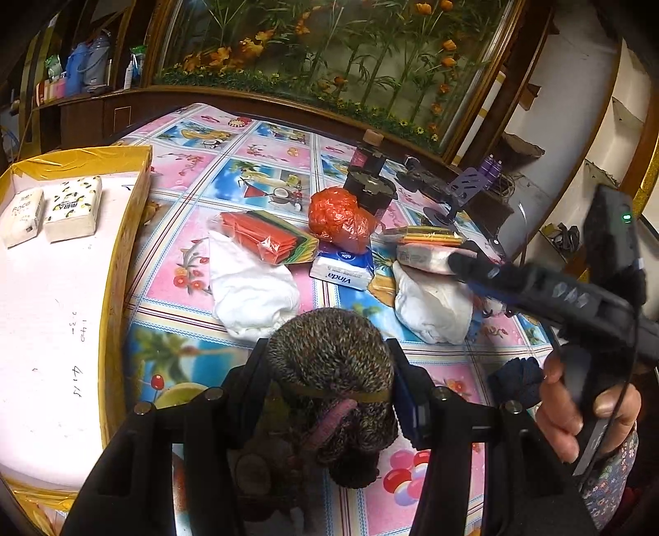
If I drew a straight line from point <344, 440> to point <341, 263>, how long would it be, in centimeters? approximately 14.7 cm
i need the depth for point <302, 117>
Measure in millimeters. approximately 1076 mm
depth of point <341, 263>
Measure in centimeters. approximately 20.8 cm
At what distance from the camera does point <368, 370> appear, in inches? approximately 3.4 in
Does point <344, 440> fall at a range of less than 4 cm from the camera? nope
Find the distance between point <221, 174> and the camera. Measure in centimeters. approximately 29.1 cm
